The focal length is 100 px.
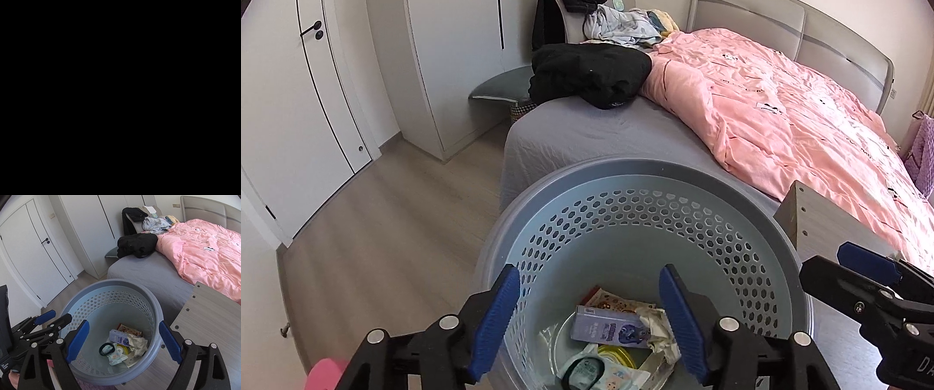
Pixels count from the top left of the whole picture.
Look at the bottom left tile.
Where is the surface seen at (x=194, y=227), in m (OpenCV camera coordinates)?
(0.968, -0.882, 0.848)

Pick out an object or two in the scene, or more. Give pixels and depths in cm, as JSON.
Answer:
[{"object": "basket", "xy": [91, 290], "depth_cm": 29.5}]

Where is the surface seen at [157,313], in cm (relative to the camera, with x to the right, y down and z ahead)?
(6.8, 3.9, 17.1)

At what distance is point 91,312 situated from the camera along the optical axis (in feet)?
1.092

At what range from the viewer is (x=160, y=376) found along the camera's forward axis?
0.363 feet

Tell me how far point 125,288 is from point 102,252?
4.204 feet

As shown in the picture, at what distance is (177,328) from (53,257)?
1.878 metres

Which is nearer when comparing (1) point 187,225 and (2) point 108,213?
(1) point 187,225

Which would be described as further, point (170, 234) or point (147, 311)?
point (170, 234)

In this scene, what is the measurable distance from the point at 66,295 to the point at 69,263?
1.943 feet

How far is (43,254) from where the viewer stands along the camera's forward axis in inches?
47.72

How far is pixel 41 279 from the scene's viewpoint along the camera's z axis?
4.471ft

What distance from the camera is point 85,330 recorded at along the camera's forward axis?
0.100 meters

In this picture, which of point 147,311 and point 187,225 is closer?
point 147,311

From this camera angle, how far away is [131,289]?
0.260m

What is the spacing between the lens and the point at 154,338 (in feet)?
0.466

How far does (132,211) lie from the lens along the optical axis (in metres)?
1.082

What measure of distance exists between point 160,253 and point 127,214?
3.200 ft
